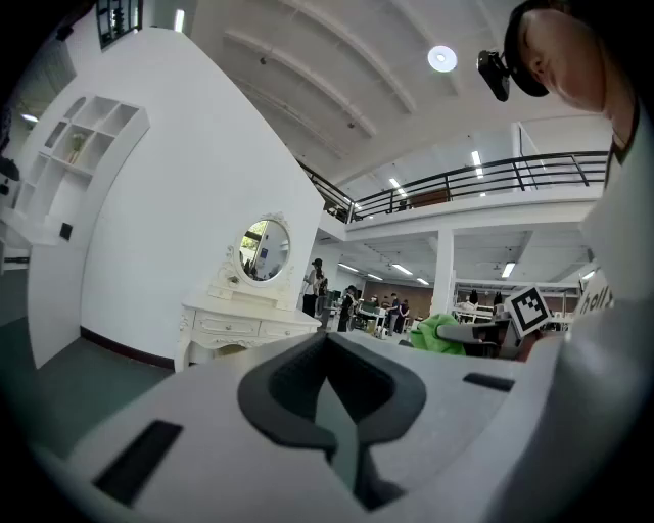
<question>Seen from the camera, which is farther off, the surface at 190,263 or the surface at 367,294?</question>
<answer>The surface at 367,294</answer>
<question>Between the surface at 325,175 and the surface at 188,207, which is at greater depth?</question>
<answer>The surface at 325,175</answer>
<question>Distance of the surface at 329,177 from the lens, in feet?</question>
<answer>17.5 ft</answer>
<question>What's the distance to the surface at 263,214 from the camera position, in feet?</question>
<answer>4.3 ft</answer>
<question>Could you tell me how far apart the surface at 263,214 and the surface at 367,294 really are, in feet?</question>
<answer>18.7 ft</answer>
